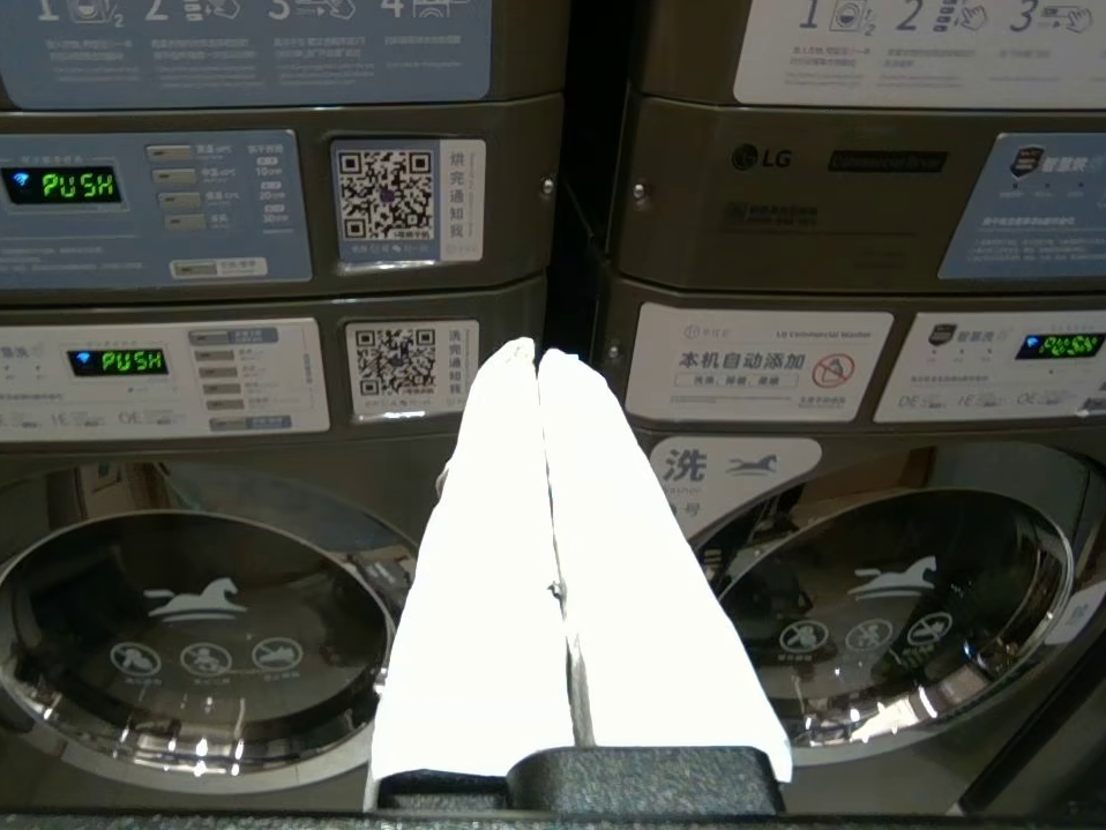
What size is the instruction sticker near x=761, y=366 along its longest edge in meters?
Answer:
Around 0.191 meters, longest side.
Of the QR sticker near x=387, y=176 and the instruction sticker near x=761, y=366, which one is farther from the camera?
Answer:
I'd go with the instruction sticker.
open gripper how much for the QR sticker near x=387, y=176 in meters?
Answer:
That'd be about 0.063 meters.
